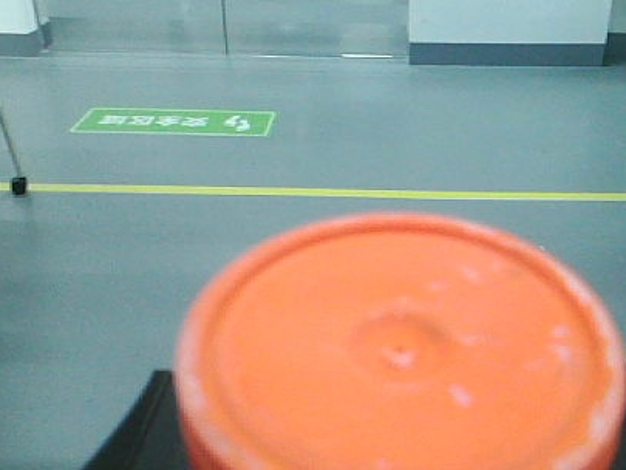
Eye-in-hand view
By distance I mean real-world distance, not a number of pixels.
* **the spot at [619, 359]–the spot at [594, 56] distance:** 4.0 m
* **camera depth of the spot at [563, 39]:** 3.7 m
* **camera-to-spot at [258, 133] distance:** 3.0 m
